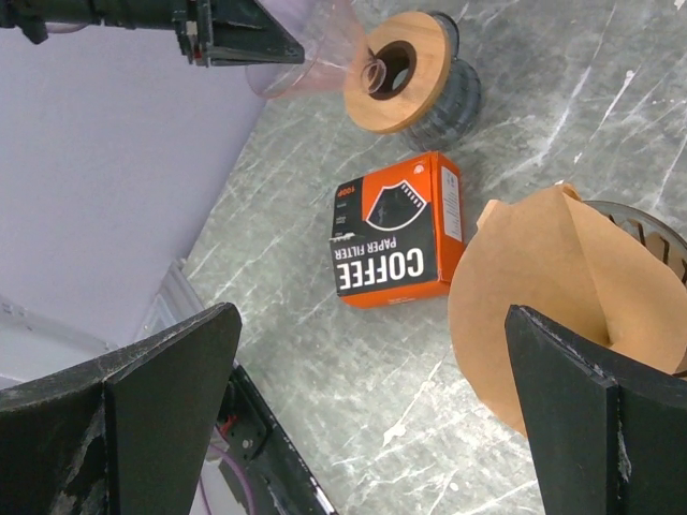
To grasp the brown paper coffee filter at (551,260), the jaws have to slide right.
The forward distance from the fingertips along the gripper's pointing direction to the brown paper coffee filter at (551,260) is 0.071 metres.
